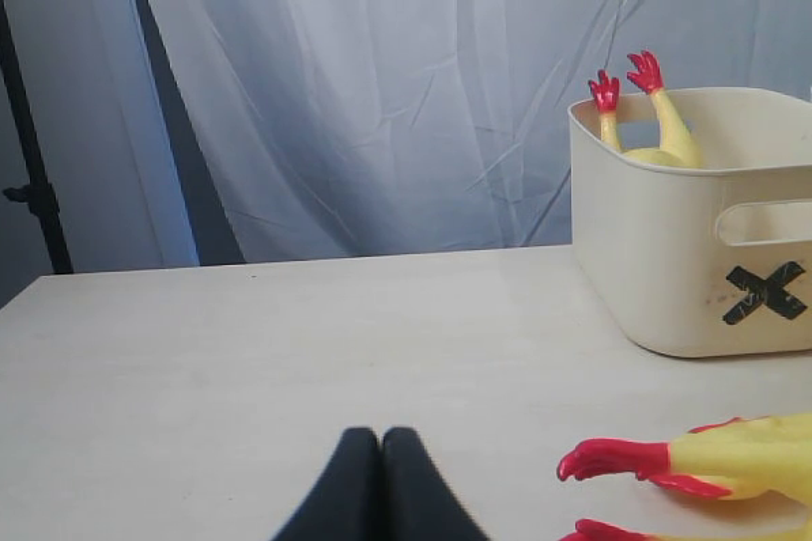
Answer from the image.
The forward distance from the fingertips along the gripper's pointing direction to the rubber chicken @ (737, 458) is 20.4 cm.
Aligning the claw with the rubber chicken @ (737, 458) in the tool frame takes 18.9 cm to the right and 13.4 cm down.
